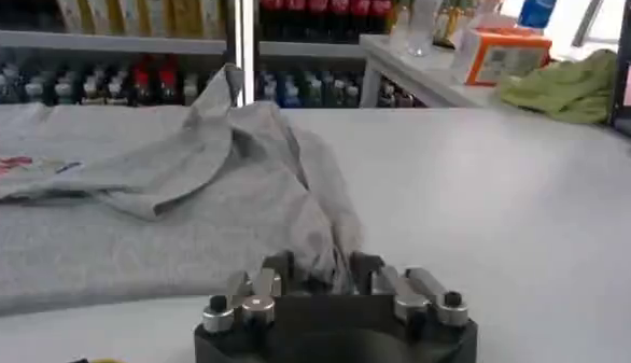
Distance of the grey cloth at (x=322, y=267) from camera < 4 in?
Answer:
No
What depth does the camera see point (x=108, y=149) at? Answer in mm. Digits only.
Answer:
331
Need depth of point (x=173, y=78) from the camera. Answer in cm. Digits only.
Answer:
112.5
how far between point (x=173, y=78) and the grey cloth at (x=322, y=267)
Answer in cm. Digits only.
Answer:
108.8
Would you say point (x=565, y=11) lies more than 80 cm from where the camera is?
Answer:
Yes
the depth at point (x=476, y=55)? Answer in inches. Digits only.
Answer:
25.1
